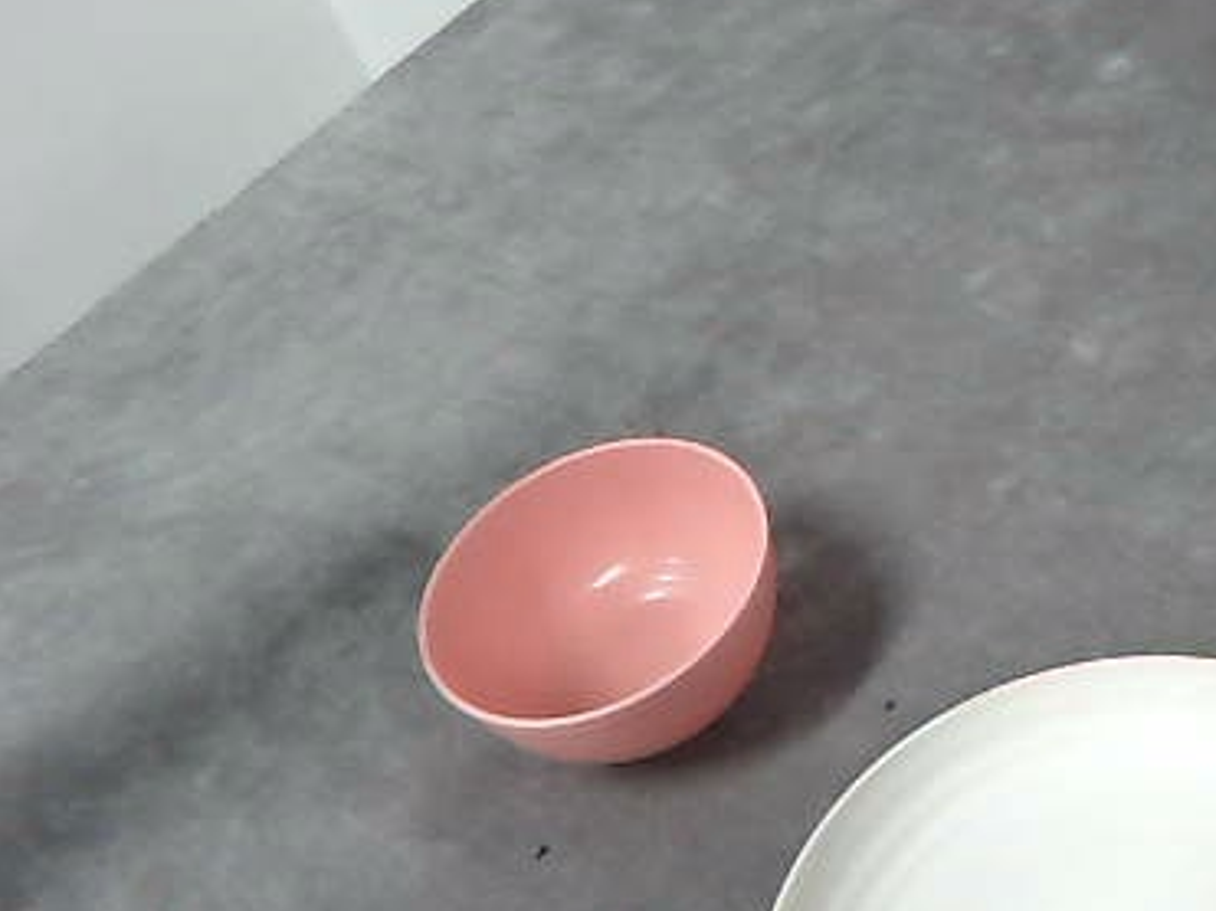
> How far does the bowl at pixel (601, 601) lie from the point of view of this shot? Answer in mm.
530 mm.
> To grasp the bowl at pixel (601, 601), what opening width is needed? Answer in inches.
4.7 in.
